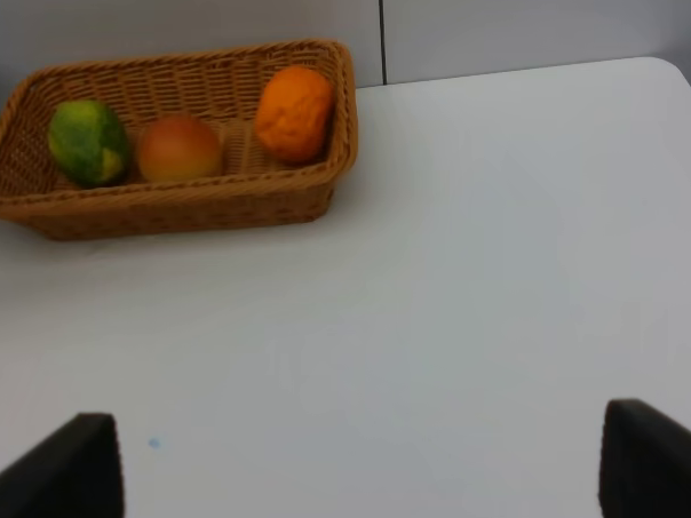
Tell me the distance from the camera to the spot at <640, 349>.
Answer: The camera is 43.9 centimeters from the spot at <640, 349>.
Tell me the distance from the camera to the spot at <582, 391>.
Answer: The camera is 42.2 centimeters from the spot at <582, 391>.
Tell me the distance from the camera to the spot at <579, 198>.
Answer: The camera is 54.2 centimeters from the spot at <579, 198>.
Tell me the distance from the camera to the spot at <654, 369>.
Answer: The camera is 42.8 centimeters from the spot at <654, 369>.
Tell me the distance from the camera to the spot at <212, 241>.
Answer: The camera is 54.6 centimeters from the spot at <212, 241>.
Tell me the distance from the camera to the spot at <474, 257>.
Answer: The camera is 50.8 centimeters from the spot at <474, 257>.
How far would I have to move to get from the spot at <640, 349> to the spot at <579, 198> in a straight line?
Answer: Around 14.6 centimeters.
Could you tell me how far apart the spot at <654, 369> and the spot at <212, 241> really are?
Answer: My estimate is 32.8 centimeters.
